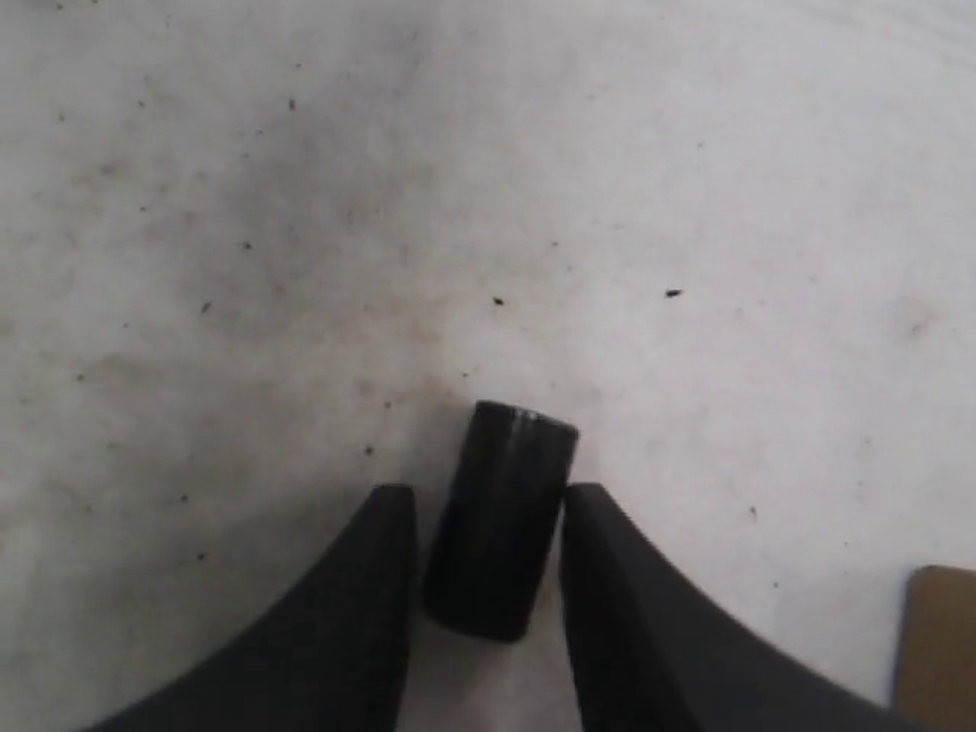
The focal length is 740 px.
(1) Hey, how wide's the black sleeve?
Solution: 1.7 cm.
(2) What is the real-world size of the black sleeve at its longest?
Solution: 3.4 cm.
